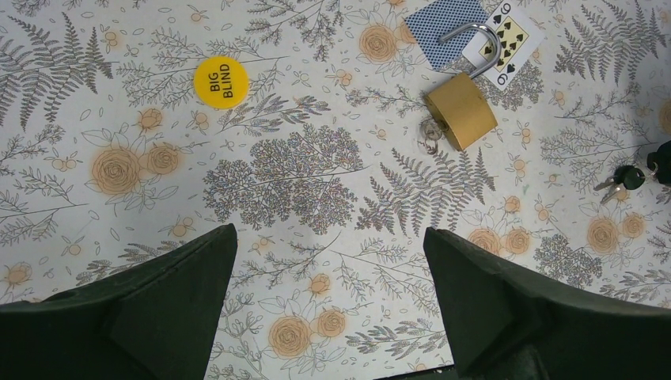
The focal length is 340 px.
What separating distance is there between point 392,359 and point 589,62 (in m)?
0.396

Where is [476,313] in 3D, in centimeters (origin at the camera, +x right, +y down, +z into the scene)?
(4.1, 3.5, 10.0)

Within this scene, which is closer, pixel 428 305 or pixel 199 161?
pixel 199 161

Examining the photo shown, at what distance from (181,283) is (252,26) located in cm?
30.2

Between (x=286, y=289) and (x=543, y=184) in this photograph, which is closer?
(x=286, y=289)

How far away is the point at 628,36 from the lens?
0.396m

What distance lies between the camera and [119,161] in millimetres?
306

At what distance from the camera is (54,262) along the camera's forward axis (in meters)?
0.294

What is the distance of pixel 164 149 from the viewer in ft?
1.025

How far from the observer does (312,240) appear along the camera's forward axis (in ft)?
1.078

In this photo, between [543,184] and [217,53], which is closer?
[217,53]

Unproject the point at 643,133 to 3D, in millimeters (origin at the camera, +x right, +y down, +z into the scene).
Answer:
(357, -70, 392)

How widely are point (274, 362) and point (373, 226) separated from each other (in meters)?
0.158

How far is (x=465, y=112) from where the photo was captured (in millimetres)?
340

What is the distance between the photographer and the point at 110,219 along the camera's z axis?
0.993ft

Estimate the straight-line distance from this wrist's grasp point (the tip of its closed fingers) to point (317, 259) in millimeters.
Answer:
186

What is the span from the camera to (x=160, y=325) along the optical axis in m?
0.087

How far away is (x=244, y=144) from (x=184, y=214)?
85mm

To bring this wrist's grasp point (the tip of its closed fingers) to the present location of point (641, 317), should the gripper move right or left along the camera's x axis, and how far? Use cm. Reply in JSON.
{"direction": "right", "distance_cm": 4.4}

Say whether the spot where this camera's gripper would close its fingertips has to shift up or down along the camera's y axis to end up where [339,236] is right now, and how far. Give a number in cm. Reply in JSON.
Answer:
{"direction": "down", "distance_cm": 2.3}

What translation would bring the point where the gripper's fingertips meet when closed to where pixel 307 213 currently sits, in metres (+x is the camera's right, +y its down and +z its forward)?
(-0.026, 0.000, 0.180)

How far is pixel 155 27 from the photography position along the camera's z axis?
0.316m

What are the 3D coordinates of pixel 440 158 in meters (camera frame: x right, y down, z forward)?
(0.107, -0.036, 0.352)

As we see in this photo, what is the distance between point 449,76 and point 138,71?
307mm

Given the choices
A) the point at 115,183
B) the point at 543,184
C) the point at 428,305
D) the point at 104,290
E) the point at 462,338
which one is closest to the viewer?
the point at 104,290

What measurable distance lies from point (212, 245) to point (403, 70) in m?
0.295

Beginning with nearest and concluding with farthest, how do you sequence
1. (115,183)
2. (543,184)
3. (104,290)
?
(104,290), (115,183), (543,184)
